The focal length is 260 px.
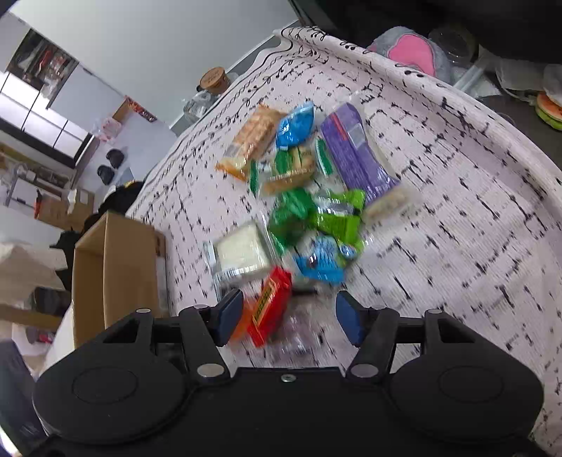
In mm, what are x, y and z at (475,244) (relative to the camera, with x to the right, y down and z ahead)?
(145, 11, 166)

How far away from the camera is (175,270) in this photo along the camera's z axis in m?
0.329

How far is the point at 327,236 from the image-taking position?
0.707 feet

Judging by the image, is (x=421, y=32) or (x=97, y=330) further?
(x=97, y=330)

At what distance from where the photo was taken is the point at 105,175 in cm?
152.6

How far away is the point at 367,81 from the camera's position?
0.254 meters

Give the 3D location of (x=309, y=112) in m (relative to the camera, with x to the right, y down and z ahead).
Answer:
(0.021, -0.122, 0.250)

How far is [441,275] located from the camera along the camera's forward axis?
0.175 meters

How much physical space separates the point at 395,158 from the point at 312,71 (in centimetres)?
17.3

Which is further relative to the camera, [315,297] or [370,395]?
[315,297]

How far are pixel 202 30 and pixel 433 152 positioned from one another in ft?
4.096

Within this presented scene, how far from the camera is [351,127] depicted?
21.7 centimetres

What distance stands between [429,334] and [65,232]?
5.736ft

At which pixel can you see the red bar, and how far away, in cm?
(269,305), 20.9 cm

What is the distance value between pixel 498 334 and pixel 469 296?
0.041 m

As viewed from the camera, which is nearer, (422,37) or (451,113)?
(451,113)

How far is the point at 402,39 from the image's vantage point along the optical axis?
197mm

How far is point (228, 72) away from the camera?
1.151 meters
